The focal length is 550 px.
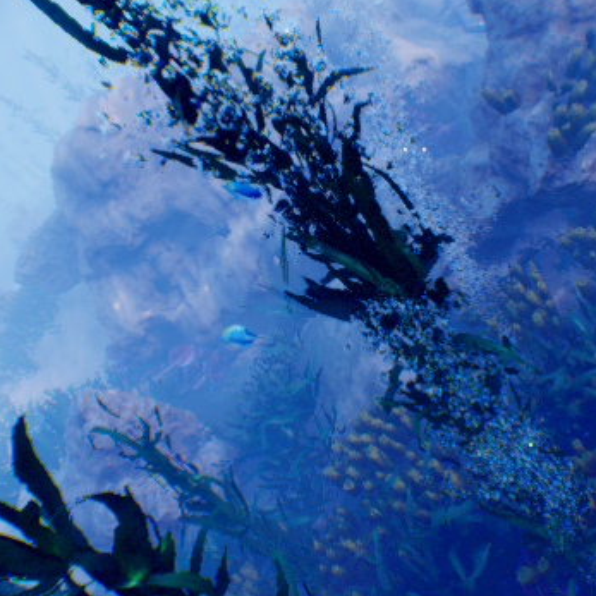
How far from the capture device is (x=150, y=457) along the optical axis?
5813mm

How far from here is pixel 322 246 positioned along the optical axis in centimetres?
286

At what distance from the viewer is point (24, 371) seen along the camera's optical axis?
62.3 feet

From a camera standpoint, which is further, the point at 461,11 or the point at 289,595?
the point at 461,11

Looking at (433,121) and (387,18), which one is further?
(387,18)

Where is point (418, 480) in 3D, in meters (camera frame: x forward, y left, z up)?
(6.95, -1.50, -2.19)

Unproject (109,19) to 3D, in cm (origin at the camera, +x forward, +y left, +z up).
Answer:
(234, 83, 123)

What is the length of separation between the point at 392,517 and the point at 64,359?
1422cm

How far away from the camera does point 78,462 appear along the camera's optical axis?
36.7 ft

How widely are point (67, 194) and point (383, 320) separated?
12.6m

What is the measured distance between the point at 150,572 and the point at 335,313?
1722 mm

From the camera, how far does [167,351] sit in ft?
44.5

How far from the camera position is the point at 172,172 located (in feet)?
44.7

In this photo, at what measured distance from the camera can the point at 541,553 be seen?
16.9ft

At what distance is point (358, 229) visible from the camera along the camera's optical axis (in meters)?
3.11

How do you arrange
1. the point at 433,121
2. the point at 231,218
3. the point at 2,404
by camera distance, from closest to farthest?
the point at 433,121 < the point at 231,218 < the point at 2,404

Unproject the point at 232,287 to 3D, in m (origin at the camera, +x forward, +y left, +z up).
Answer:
(13.70, 1.57, 0.33)

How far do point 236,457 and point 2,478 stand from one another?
21.4ft

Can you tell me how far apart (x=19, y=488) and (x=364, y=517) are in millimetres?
9542

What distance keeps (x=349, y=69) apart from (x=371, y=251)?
13.0 meters

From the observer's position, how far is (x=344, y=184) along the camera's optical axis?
2950 mm

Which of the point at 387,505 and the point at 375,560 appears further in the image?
the point at 387,505

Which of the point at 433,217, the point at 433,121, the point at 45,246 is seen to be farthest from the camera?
the point at 45,246
